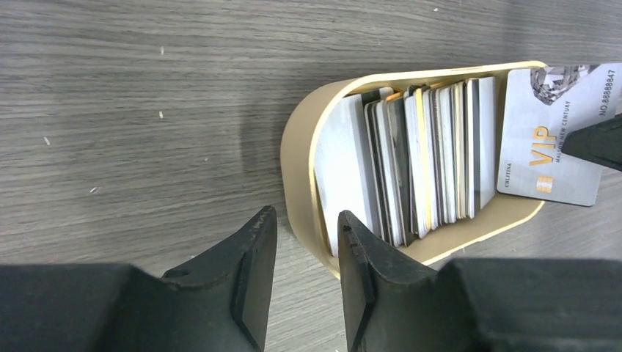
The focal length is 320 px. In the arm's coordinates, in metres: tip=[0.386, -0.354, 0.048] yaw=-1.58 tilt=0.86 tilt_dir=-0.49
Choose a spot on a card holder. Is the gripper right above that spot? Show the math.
Card holder: pixel (508, 210)
Going straight down, the gripper lands at: (305, 215)
Error right in the picture ≈ 0.149 m
Error up in the picture ≈ -0.013 m
Picture right, in the arm's axes = (cos(yaw), sin(yaw)) = (cos(-1.58), sin(-1.58)) = (-0.009, -1.000)
Picture up, in the arm's axes = (-sin(yaw), cos(yaw)) = (1.000, -0.009)
Move = error right * picture right + error up * picture up = 0.149 * (-0.009, -1.000) + (-0.013) * (1.000, -0.009) = (-0.014, -0.149) m
Target = tip + move = (0.386, -0.354) + (-0.014, -0.149) = (0.372, -0.503) m
Distance to move = sqrt((-0.014)^2 + (-0.149)^2) = 0.150 m
Lined up (within 0.02 m)? 0.150 >= 0.02, so no
